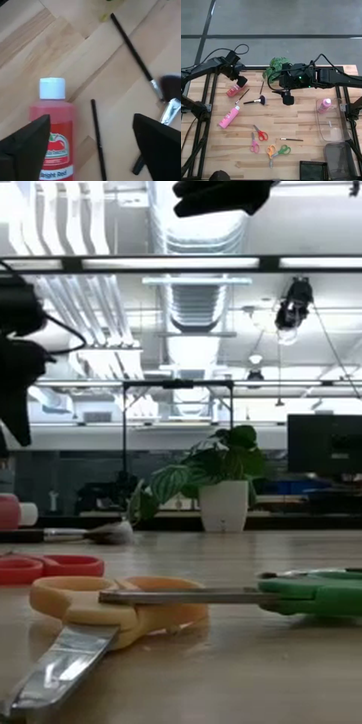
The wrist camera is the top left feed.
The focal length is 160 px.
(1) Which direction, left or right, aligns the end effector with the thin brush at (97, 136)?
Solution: right
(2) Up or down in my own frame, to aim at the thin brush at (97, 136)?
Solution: down
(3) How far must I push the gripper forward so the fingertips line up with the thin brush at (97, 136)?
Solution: roughly 8.0 cm
